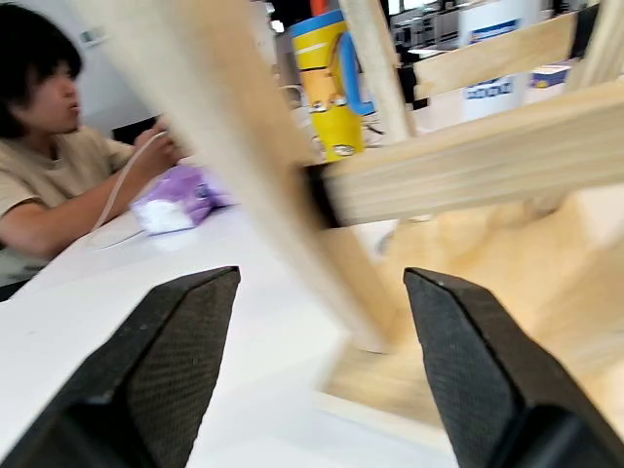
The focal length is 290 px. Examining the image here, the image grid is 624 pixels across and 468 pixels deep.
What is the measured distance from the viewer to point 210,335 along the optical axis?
0.262ft

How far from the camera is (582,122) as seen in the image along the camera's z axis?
7.4 centimetres

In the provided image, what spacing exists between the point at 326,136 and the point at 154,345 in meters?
0.449

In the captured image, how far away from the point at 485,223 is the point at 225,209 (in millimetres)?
398

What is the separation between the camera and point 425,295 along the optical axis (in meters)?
0.082

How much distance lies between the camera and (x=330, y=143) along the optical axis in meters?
0.460

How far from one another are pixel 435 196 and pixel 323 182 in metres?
0.040

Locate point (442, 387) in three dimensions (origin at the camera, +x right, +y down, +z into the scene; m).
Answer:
(0.031, 0.033, 0.073)

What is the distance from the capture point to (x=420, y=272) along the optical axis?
0.085 m

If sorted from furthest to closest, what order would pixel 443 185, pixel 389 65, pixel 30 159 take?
pixel 30 159
pixel 389 65
pixel 443 185

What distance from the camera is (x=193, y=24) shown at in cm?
7.4

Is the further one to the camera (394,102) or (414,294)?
(394,102)

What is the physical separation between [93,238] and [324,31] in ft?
1.805

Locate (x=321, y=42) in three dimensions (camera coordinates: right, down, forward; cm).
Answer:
(0.4, -27.2, 37.8)

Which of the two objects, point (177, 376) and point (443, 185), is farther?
point (443, 185)

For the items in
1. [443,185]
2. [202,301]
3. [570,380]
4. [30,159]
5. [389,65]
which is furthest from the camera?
[30,159]

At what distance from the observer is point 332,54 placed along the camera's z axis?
38.3cm

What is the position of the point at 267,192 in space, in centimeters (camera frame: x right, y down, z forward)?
(-1.7, -2.1, 10.1)

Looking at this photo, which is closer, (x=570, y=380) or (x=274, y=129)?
(x=570, y=380)

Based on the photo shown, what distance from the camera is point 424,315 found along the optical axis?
0.084 m

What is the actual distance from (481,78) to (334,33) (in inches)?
10.01

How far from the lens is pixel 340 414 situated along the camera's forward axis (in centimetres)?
16.7

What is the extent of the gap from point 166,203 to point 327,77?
0.996 ft
